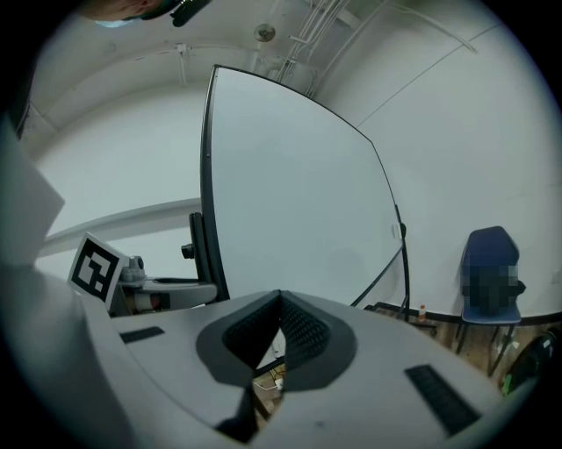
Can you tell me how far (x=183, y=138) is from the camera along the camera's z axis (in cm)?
80.9

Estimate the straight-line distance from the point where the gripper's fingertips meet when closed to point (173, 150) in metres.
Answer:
1.219

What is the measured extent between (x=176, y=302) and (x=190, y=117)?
1.457 meters

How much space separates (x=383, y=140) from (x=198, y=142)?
1.700 m

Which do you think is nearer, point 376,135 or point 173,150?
point 173,150

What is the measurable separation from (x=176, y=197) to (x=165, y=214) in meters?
0.177

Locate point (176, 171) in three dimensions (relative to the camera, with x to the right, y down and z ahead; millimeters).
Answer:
(-752, -373, 759)

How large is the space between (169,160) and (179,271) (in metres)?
0.799

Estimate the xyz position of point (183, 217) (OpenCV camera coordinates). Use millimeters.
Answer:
(-702, -42, 826)

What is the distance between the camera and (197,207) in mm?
879

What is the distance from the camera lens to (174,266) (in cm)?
73.6

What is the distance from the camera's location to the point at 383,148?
103.1cm

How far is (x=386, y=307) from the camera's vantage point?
1.031m

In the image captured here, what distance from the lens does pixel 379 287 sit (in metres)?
1.203

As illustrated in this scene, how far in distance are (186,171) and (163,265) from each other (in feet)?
2.210

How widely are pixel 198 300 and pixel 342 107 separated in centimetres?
214.3

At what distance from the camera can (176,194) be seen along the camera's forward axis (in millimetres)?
740

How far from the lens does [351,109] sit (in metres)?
1.189

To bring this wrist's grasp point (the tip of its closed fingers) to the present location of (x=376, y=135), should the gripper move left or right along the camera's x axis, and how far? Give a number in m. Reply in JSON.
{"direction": "right", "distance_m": 0.986}

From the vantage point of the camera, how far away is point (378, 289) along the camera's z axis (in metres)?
1.221

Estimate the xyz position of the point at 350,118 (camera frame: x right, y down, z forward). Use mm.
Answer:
(831, -1271, 1247)
